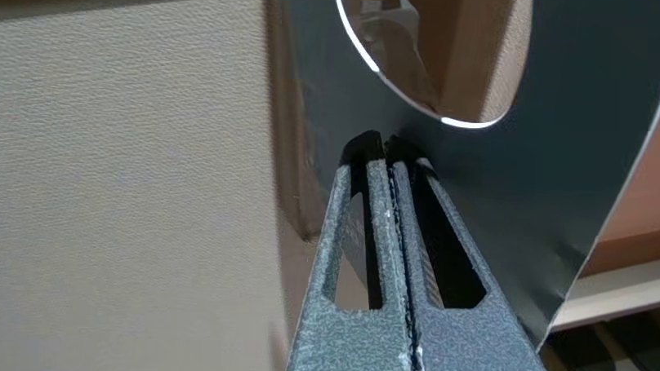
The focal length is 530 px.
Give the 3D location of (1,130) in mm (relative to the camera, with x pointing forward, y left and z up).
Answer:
(181, 112, 19)

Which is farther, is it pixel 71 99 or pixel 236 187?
pixel 236 187

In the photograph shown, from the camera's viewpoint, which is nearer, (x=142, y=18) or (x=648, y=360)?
(x=142, y=18)

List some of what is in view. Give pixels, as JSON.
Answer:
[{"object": "sign", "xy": [587, 114]}]

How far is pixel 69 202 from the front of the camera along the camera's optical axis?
211 mm

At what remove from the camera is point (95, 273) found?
24.4cm

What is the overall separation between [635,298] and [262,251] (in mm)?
637

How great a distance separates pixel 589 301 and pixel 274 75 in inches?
25.90

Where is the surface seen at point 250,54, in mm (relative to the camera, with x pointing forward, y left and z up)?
(186, 28, 46)

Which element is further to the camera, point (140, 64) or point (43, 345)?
point (43, 345)

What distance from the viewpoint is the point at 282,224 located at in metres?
0.255

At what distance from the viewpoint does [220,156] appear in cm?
21.5

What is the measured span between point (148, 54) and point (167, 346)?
18.9cm

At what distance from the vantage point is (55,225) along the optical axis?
21.8cm

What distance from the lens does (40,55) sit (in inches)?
6.54

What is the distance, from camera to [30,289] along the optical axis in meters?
0.240

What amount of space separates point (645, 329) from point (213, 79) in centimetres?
112.6

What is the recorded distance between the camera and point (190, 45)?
0.583 ft
